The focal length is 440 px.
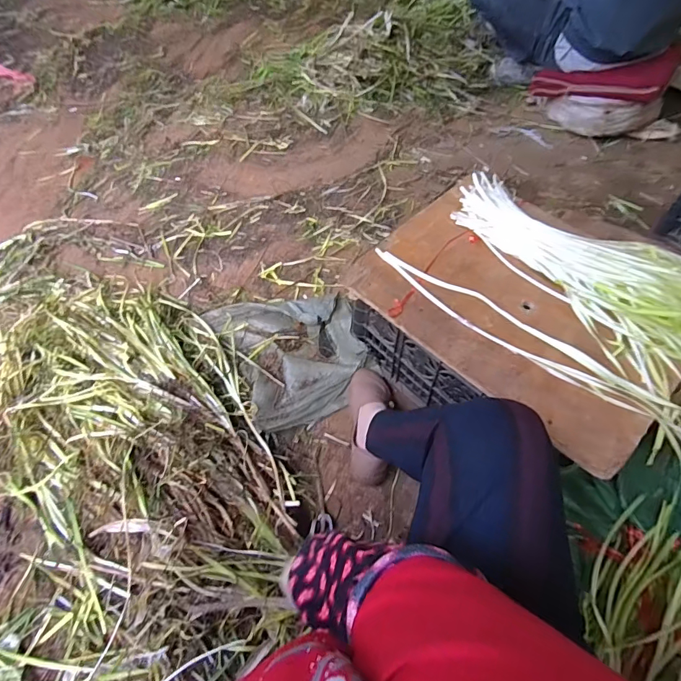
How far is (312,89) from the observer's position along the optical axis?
1603 mm

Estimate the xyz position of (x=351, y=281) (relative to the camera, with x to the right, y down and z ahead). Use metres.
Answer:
(0.018, -0.102, 0.762)

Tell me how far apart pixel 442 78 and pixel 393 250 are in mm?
1174

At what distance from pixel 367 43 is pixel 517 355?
1.408 metres

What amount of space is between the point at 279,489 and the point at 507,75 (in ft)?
5.577

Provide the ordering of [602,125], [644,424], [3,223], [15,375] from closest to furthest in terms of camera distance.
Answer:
[644,424]
[15,375]
[3,223]
[602,125]

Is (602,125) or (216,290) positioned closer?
(216,290)

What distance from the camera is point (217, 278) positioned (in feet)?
3.779

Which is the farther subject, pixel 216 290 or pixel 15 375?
pixel 216 290

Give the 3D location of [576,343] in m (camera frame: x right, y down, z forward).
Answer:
(0.363, 0.005, 0.689)

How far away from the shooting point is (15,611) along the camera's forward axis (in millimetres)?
736

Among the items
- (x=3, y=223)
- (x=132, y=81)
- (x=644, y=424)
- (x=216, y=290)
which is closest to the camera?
(x=644, y=424)

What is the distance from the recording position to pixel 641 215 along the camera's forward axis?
1285mm

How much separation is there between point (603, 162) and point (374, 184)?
2.412 ft

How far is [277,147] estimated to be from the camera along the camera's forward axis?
1475 mm

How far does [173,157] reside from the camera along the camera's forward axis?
1450mm

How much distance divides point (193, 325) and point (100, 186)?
696mm

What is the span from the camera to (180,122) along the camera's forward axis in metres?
1.573

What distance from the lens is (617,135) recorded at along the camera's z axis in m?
1.436

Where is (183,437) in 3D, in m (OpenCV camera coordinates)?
(-0.286, 0.176, 0.785)

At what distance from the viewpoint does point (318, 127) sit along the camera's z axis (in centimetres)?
152.8

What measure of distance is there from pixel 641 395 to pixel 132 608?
861mm

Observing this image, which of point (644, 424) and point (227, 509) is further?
point (227, 509)
